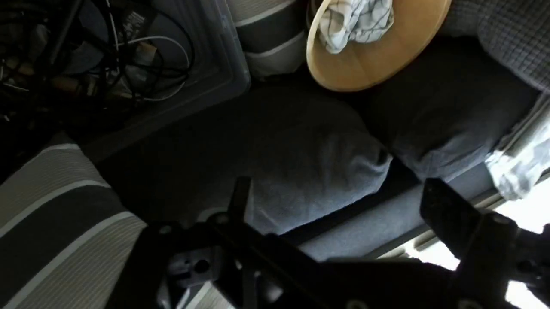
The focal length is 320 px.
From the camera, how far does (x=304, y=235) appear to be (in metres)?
0.569

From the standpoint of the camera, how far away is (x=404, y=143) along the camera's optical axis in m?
0.612

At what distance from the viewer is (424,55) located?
2.239 ft

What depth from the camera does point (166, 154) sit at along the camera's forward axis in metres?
0.593

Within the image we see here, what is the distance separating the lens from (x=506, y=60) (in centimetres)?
55.9

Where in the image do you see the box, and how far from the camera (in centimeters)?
(229, 56), 67.2 centimeters

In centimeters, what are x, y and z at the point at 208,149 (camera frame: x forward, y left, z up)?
(58.1, 12.8, 1.2)

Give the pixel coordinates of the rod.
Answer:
(64, 31)

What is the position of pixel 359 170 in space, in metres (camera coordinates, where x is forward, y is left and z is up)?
(0.558, -0.145, -0.025)

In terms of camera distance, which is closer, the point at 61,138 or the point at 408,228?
the point at 61,138

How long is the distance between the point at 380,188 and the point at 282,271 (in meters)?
0.563

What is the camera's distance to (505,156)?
587mm

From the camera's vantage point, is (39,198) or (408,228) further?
(408,228)

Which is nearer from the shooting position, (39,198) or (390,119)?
(39,198)

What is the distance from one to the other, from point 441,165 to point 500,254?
54.7 centimetres

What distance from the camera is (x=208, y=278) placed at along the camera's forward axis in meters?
0.117

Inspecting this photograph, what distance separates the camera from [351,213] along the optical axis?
1.930ft

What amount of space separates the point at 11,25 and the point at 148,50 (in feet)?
0.740

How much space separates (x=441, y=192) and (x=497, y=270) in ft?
0.209
